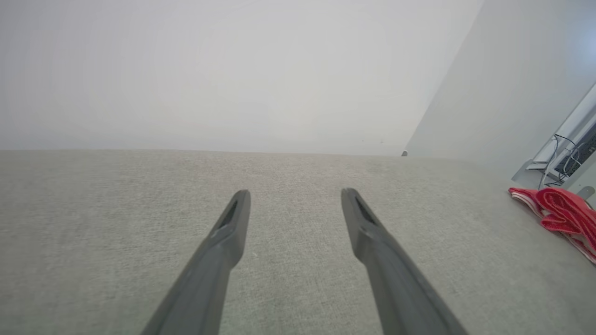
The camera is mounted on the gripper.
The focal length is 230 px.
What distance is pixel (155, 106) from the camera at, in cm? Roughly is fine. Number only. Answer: 40
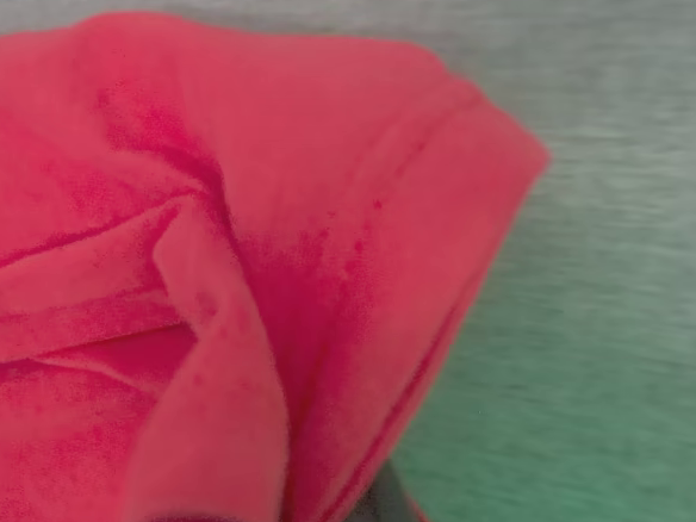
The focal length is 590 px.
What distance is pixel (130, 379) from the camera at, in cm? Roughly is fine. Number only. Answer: 11
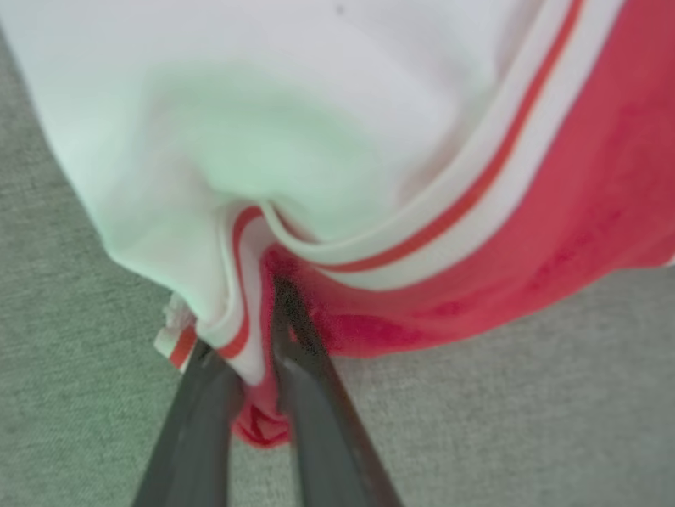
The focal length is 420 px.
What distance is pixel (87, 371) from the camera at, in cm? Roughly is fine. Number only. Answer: 10
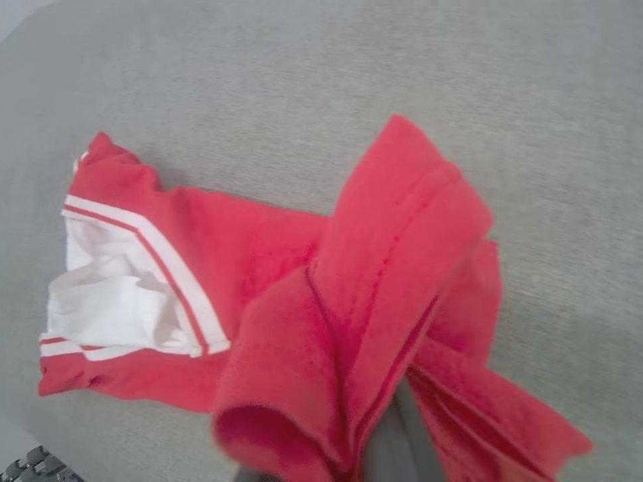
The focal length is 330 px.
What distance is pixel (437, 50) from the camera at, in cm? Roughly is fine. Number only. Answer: 24
